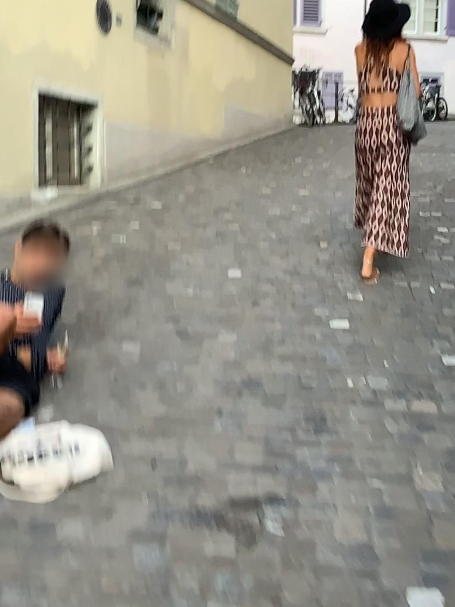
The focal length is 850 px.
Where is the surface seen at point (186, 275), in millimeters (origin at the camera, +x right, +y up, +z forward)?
(-224, 158, 4766)

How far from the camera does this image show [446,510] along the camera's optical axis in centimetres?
258

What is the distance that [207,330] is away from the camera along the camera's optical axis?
411 centimetres

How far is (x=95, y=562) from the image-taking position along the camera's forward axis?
2.26 meters

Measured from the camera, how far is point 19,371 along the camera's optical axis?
114 inches

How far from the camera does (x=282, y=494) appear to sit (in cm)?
261

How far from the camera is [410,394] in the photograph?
3446mm

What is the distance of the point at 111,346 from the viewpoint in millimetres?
3969

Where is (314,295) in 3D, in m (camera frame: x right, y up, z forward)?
(0.48, 0.04, 4.61)

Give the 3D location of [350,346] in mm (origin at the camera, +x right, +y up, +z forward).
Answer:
(579, -205, 3972)

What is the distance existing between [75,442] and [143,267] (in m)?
2.12

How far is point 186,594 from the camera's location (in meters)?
2.17

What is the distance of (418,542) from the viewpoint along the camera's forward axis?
2406 mm
